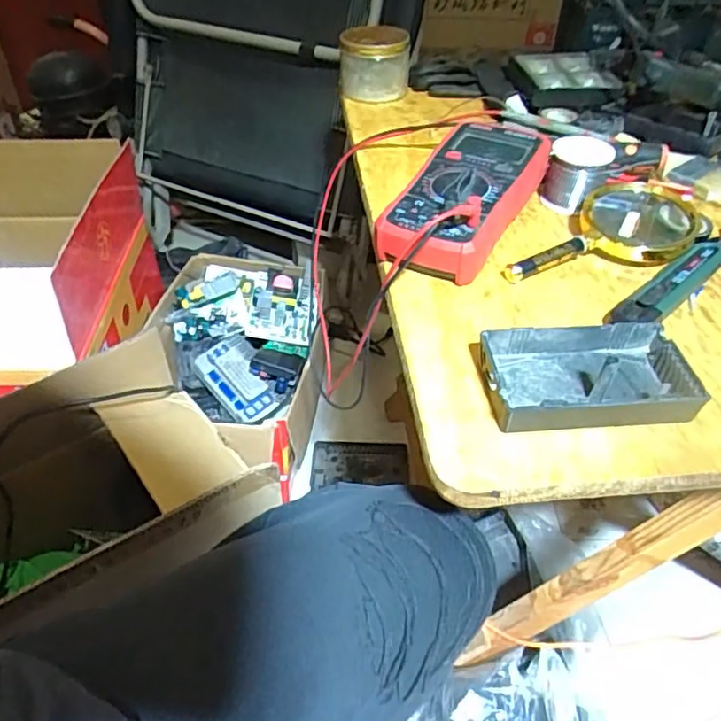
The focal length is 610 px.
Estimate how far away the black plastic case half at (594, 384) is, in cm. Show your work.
Edge pixels: (484, 382), (692, 369)
Real size ~ 13.2 cm
Size in pixels = sqrt((692 - 484)**2 + (382 - 369)**2) = 208 px
Depth = focal length * real size / size in pixels = 610 * 13.2 / 208 = 38.7 cm
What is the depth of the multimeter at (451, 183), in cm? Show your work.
Edge pixels: (512, 128), (414, 268)
Real size ~ 14.4 cm
Size in pixels = sqrt((512 - 414)**2 + (268 - 128)**2) = 171 px
Depth = focal length * real size / size in pixels = 610 * 14.4 / 171 = 51.4 cm
